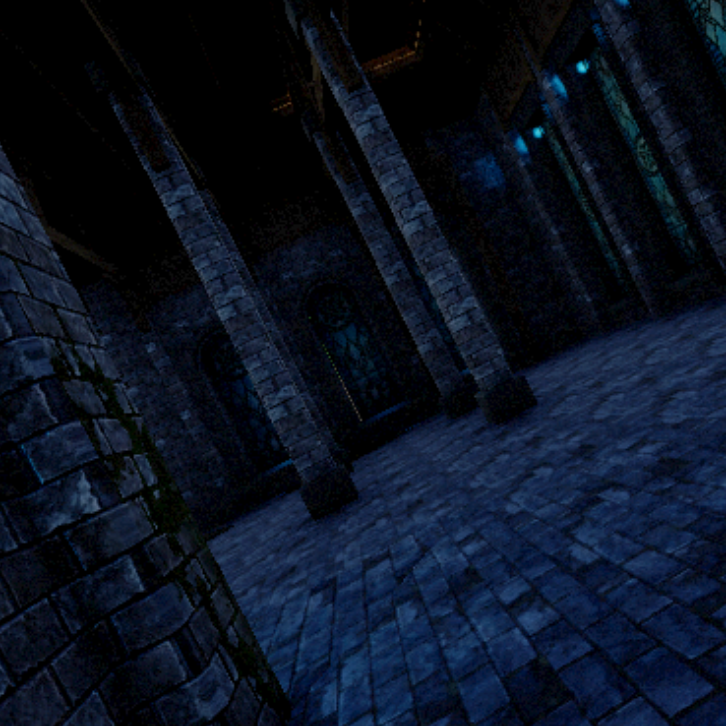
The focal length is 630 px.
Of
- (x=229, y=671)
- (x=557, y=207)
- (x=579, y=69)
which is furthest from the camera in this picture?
(x=557, y=207)

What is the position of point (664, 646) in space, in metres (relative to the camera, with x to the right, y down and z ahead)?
(1.09, 1.02, 2.11)

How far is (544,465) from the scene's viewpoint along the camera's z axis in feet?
18.2

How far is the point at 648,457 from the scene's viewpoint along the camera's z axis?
13.8 ft

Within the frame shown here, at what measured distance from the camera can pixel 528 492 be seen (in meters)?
4.93

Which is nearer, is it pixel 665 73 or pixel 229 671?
pixel 229 671

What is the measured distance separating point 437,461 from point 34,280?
21.8 feet

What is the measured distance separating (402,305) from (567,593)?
10.9m

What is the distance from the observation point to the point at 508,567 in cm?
362

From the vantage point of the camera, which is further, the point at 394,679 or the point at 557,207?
the point at 557,207

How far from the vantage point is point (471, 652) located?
9.37 ft

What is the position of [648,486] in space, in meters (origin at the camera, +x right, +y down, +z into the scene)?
(1.78, 0.77, 3.68)

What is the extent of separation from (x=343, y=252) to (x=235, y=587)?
37.6 feet

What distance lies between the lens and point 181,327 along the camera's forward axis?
1721cm

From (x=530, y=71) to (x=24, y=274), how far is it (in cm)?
1299

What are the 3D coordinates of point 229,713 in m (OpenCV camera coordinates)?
(-0.52, 1.41, 2.59)

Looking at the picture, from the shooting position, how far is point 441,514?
18.8 ft

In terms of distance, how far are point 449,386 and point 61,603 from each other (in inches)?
449

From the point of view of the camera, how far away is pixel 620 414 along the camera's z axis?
593 centimetres

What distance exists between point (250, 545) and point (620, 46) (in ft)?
33.4

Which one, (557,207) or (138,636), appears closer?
(138,636)

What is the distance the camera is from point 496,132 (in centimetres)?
1674

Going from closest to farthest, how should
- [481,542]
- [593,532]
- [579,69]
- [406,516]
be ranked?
[593,532] < [481,542] < [406,516] < [579,69]
